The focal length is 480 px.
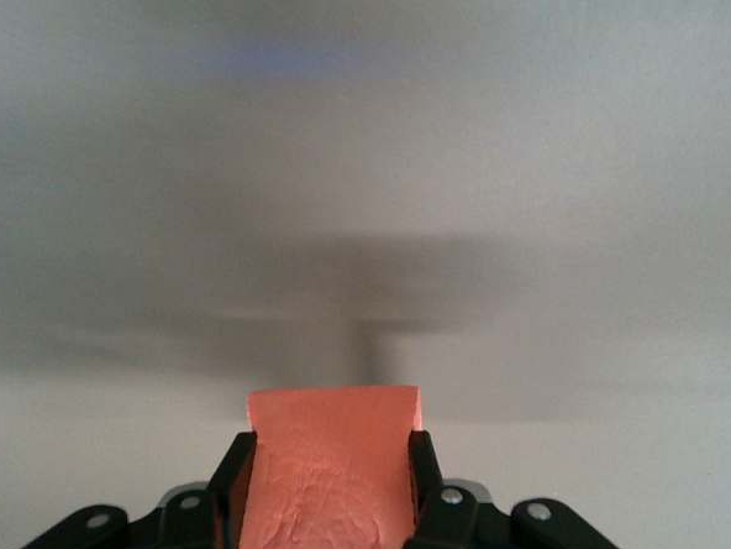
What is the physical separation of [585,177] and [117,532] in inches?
6.56

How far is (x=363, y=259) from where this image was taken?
0.595ft

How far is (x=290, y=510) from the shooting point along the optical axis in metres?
0.135

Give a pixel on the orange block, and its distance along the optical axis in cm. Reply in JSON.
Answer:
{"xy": [332, 475], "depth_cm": 14.1}

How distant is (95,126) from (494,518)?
16.2 centimetres

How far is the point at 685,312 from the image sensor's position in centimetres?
19.5

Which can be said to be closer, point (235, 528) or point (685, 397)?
point (235, 528)

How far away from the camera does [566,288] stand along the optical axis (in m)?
0.188

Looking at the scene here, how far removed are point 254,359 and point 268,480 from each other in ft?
0.264

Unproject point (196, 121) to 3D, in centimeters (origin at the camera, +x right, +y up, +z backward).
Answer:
(-5.3, 4.8, -15.0)

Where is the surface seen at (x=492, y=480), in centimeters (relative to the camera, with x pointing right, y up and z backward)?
(7.3, -11.9, -27.3)

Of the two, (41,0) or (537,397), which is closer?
(41,0)

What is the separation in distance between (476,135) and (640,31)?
0.052 metres

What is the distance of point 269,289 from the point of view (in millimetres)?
191

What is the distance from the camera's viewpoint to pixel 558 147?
154 millimetres

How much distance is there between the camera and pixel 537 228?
0.172 meters

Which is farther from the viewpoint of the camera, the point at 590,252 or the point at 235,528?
the point at 590,252

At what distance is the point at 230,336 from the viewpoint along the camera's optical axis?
0.679 ft
